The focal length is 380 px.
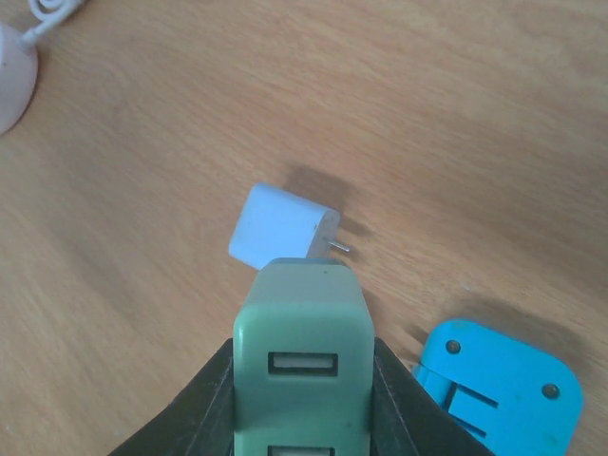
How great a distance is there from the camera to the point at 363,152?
0.196 metres

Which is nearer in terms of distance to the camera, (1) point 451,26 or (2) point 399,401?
(2) point 399,401

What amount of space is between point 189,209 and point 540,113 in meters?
0.196

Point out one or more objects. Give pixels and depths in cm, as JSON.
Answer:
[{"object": "green plug", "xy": [303, 379], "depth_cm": 7.7}]

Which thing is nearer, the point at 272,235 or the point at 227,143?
the point at 272,235

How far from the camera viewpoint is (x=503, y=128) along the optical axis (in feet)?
0.557

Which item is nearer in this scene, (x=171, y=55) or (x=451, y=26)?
(x=451, y=26)

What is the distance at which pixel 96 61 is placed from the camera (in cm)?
29.8

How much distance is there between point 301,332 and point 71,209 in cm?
27.5

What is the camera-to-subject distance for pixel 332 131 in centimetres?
20.5

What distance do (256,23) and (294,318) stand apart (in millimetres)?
220

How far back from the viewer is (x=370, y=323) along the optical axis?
0.256 ft

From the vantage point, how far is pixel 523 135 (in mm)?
166

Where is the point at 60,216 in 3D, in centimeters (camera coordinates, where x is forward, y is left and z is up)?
(28.9, 18.8, 0.7)

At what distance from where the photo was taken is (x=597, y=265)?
149 mm

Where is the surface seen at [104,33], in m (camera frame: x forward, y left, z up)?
(0.299, 0.159, 0.155)

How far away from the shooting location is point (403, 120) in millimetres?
189

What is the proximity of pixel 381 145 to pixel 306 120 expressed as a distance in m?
0.047
